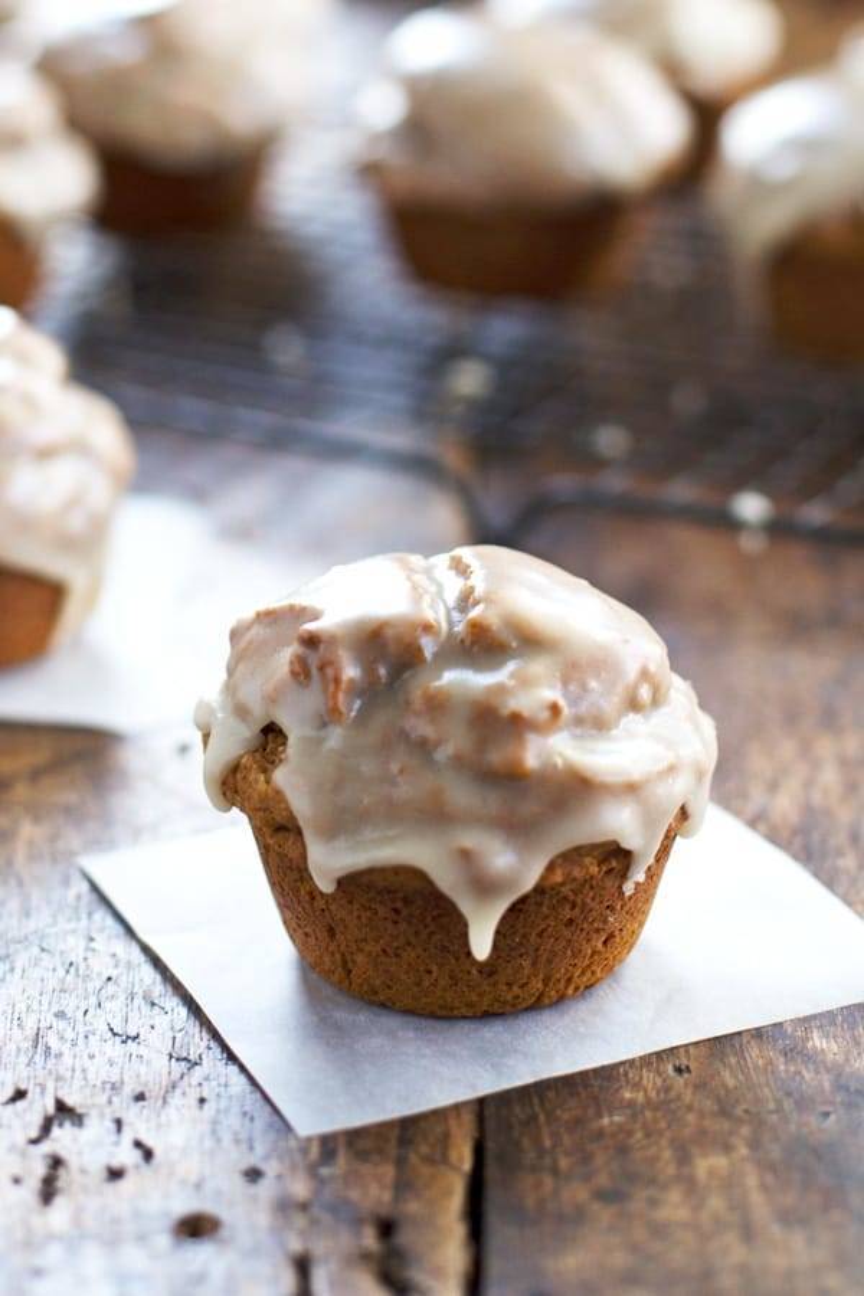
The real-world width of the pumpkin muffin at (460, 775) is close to 0.07 metres.
